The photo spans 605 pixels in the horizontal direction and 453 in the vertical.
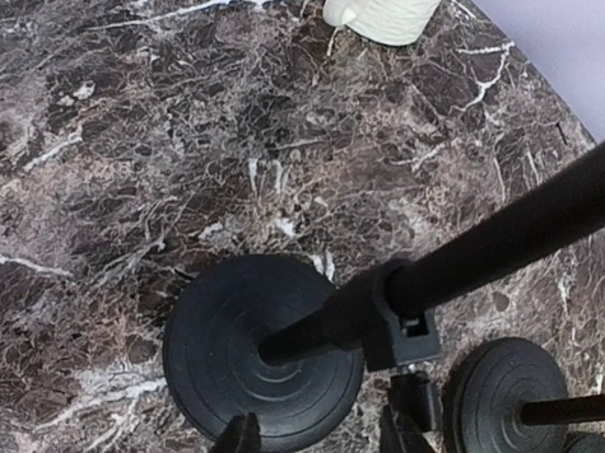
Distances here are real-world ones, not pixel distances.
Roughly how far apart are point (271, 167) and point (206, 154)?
43mm

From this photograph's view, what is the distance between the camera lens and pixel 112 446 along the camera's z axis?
0.631 feet

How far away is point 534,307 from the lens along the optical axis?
308 millimetres

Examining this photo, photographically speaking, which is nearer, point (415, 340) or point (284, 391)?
point (415, 340)

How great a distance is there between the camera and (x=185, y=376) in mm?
206

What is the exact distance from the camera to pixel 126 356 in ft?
0.698

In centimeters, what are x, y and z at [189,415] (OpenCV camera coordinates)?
(-5.7, 9.5, 20.1)

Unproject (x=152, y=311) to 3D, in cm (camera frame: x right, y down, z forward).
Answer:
(-8.2, 4.7, 22.6)

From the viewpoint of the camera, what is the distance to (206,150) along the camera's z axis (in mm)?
273

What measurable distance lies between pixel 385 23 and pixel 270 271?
239 mm

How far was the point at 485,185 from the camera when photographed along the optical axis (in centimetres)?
33.9

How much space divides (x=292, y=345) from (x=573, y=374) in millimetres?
267

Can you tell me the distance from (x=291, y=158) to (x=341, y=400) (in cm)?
15.7

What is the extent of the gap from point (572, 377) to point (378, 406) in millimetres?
181

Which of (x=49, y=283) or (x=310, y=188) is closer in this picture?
(x=49, y=283)

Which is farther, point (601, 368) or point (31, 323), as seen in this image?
point (601, 368)

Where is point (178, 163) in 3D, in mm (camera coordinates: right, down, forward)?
(-77, -39, 263)

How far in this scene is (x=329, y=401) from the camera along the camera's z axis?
0.221 m

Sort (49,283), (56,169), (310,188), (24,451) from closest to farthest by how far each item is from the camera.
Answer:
1. (24,451)
2. (49,283)
3. (56,169)
4. (310,188)

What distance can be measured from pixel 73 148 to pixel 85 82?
0.054 metres

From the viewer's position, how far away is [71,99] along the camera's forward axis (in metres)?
0.255

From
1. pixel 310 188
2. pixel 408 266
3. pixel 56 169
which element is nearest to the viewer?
pixel 408 266

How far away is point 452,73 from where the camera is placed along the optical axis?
383 mm
